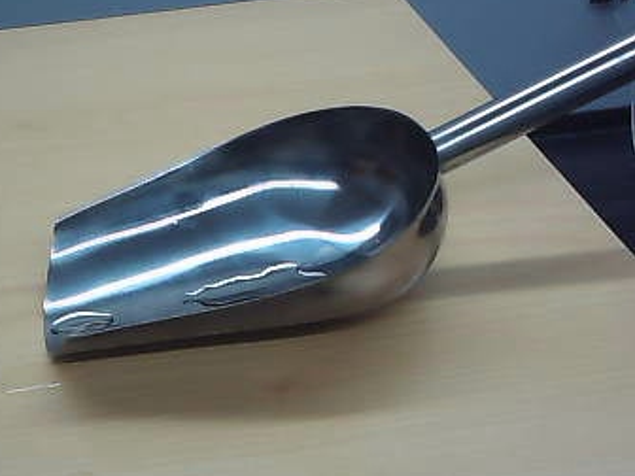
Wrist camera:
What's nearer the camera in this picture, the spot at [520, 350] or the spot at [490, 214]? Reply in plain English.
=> Looks like the spot at [520, 350].
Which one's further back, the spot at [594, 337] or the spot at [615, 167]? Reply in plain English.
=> That would be the spot at [615, 167].
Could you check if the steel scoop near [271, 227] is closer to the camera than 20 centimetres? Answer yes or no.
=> No.
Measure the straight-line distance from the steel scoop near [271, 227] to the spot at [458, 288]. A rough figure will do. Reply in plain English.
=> Straight line: 8 centimetres.
